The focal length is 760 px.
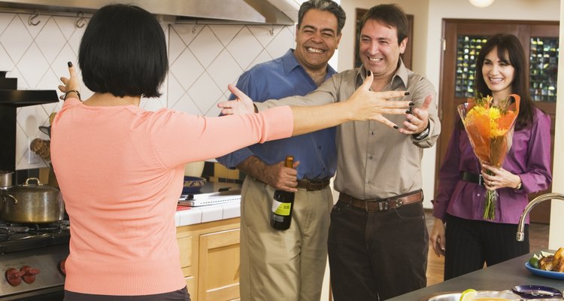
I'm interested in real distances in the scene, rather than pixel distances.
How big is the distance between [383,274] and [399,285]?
79 mm

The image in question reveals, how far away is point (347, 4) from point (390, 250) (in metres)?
5.61

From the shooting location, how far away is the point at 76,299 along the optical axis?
2.00 m

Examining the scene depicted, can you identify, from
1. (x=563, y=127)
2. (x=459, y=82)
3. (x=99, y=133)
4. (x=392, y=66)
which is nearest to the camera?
(x=99, y=133)

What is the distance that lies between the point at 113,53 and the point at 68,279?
626mm

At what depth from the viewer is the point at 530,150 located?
3.31m

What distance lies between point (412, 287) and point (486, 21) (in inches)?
257

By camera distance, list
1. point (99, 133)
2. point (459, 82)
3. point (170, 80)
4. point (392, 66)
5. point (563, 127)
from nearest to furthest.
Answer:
1. point (99, 133)
2. point (392, 66)
3. point (563, 127)
4. point (170, 80)
5. point (459, 82)

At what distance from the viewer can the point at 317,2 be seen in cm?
326

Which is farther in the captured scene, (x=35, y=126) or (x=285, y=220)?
(x=35, y=126)

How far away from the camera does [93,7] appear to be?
369cm

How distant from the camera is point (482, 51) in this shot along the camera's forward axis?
344 cm

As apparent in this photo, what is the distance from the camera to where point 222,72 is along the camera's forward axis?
14.3 ft

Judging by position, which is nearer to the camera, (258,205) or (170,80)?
(258,205)

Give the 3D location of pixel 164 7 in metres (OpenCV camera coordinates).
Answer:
(-0.58, -0.70, 3.74)

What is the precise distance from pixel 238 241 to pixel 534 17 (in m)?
6.20

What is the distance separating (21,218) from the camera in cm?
312

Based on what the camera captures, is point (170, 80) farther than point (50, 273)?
Yes

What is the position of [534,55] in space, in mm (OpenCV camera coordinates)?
(2946, -1111, 8852)

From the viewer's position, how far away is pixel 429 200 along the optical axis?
9336 millimetres

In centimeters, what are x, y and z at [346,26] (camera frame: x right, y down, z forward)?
(70, -134, 822)

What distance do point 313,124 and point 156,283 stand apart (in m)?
0.63

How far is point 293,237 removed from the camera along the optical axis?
3207mm
